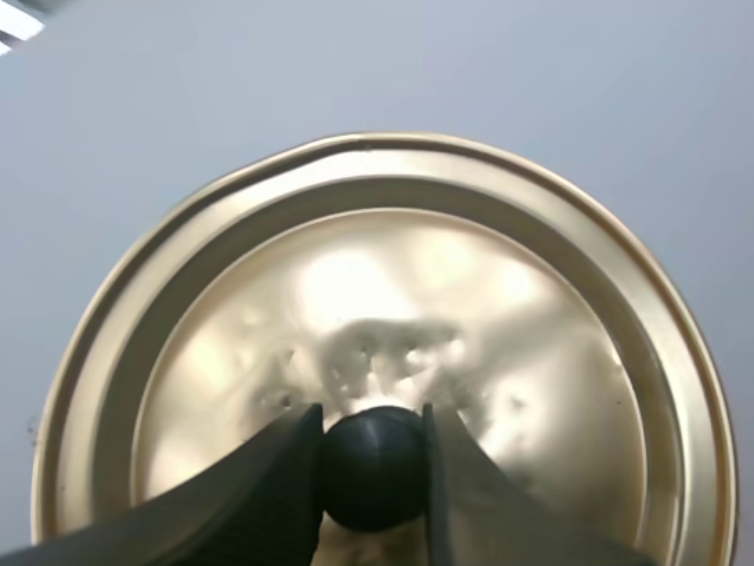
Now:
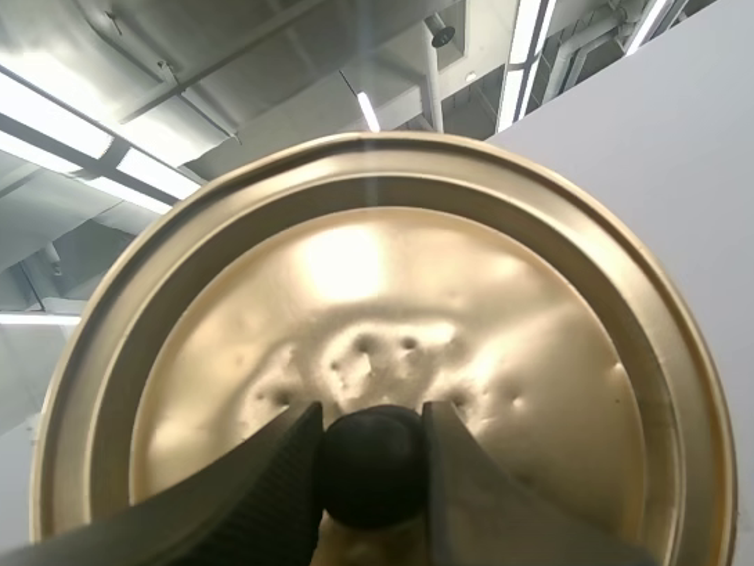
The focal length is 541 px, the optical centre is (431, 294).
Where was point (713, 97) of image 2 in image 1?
out of view
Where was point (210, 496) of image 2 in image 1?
on the gripper
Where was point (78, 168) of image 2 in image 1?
out of view
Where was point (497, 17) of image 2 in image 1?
out of view
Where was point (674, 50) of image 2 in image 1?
out of view
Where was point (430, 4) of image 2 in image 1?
out of view
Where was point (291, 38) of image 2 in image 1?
out of view
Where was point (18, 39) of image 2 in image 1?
out of view
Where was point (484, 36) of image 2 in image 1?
out of view
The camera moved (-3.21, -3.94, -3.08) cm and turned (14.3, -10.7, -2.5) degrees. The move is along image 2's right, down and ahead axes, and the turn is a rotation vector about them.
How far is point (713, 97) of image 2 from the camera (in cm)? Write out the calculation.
In image 1: out of view, so can't triangulate
Depth by eye ≈ 53.4 cm
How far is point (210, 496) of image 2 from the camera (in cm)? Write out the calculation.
In image 1: it moves with the camera, so can't triangulate
Depth by eye ≈ 8.1 cm
